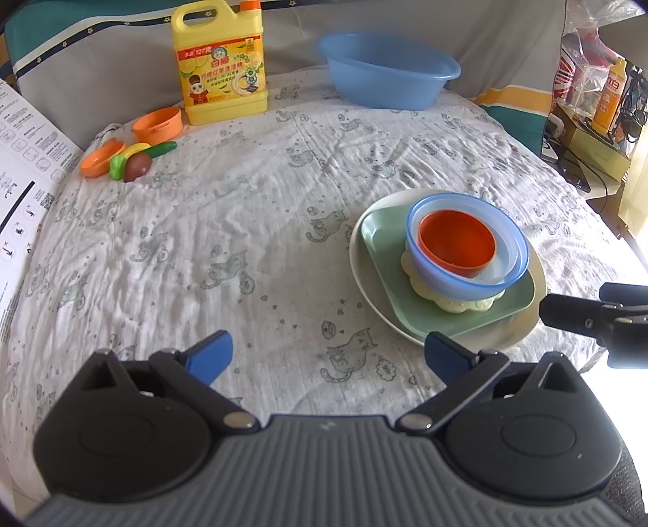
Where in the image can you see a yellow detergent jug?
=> (221, 61)
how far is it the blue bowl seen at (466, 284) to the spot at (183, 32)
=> 0.508 meters
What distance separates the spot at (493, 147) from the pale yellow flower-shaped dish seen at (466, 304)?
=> 0.350 meters
